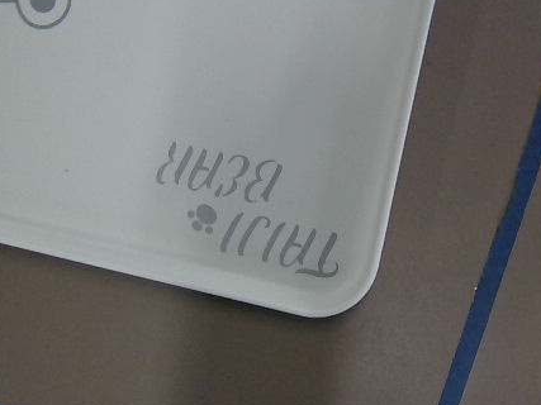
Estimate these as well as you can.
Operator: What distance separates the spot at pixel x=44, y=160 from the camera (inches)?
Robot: 13.0 in.
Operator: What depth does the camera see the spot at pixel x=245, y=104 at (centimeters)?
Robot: 30.2 cm.
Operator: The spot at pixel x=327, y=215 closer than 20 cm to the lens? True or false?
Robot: False.
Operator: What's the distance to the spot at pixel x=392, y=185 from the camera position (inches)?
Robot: 11.3 in.
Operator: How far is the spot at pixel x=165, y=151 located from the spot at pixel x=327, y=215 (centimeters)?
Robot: 9.2 cm.
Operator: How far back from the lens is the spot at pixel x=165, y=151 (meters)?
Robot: 0.314 m.
